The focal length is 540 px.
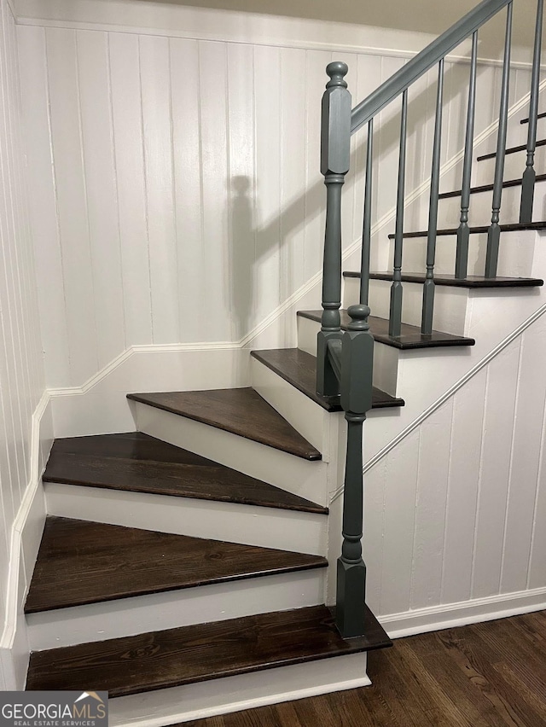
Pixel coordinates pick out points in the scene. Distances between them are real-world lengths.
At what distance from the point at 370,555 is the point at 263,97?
197 centimetres

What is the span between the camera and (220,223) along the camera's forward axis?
248 centimetres

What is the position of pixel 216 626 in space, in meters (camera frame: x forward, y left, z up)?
(1.72, 0.18, -0.84)

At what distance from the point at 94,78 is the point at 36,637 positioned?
6.79ft

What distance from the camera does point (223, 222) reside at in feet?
8.14

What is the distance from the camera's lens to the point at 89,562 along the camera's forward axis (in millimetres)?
1748

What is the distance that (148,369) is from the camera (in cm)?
251

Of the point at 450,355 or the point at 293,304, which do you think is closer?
the point at 450,355

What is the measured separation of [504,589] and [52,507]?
1.75 meters

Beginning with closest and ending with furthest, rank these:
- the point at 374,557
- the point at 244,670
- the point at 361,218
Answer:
the point at 244,670
the point at 374,557
the point at 361,218

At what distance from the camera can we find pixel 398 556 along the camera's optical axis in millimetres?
1925

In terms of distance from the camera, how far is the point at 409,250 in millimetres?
2588

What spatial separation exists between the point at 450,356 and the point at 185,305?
124 centimetres

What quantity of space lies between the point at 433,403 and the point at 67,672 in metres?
1.37

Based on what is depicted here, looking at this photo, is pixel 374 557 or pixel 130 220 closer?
pixel 374 557

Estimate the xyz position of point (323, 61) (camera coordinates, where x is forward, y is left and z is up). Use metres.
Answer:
(2.46, -0.23, 1.37)

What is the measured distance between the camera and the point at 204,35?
2295 mm

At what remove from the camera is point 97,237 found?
7.70 feet

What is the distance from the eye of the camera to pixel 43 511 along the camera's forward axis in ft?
6.45

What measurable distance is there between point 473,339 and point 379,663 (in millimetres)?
1137

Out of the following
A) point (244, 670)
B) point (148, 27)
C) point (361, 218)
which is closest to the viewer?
point (244, 670)

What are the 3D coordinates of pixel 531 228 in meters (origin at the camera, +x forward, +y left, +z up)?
(1.84, -0.88, 0.46)
